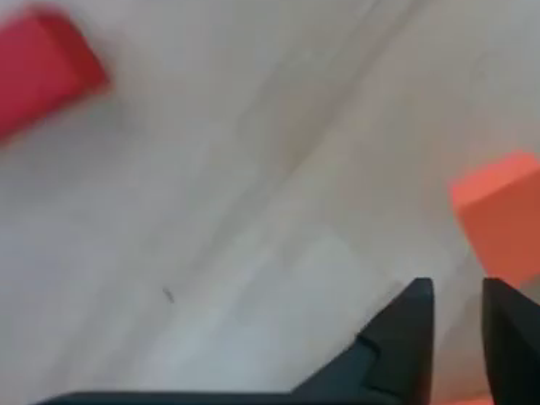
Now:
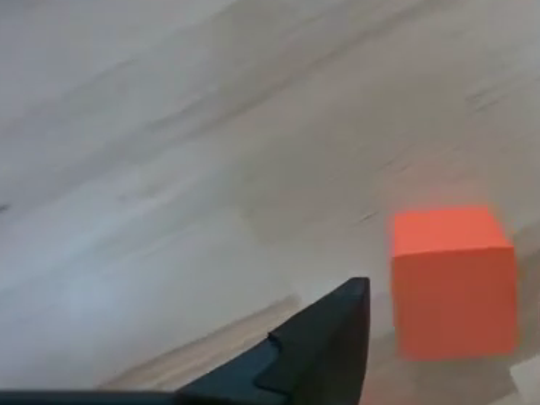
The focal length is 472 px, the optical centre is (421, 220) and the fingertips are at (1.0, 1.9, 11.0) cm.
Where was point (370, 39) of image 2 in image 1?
[380, 55]
